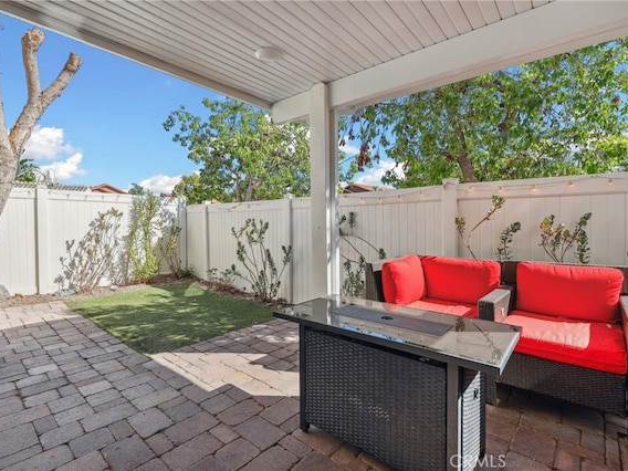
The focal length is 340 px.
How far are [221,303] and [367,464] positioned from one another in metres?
3.93

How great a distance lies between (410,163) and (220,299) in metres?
3.93

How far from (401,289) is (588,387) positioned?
139 cm

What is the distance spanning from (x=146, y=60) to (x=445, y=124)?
13.5 ft

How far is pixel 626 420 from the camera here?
2.14 m

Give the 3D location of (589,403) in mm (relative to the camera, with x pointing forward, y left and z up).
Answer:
(2052, -1645, -1000)

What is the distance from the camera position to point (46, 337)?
12.2 feet

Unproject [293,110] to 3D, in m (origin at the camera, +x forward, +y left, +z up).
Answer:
(4.07, 0.25, 1.53)

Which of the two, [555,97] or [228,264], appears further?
[228,264]

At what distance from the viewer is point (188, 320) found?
14.5 ft

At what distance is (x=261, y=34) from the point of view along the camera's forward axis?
271 cm

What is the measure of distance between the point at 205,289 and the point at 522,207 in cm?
526

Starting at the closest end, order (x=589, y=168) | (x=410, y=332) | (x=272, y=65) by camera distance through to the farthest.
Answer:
1. (x=410, y=332)
2. (x=272, y=65)
3. (x=589, y=168)

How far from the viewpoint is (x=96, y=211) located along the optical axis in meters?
6.39

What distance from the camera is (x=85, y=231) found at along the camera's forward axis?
247 inches

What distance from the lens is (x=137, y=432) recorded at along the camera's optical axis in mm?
2047

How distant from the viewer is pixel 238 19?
8.22ft

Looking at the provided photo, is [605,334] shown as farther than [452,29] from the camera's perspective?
No

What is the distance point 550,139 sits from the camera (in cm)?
516

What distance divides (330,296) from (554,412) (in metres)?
1.67

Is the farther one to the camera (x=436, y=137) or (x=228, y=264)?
(x=228, y=264)

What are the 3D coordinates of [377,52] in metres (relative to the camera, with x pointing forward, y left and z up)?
(3.03, -0.57, 1.64)

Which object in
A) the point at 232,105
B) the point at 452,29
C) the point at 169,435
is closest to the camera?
the point at 169,435
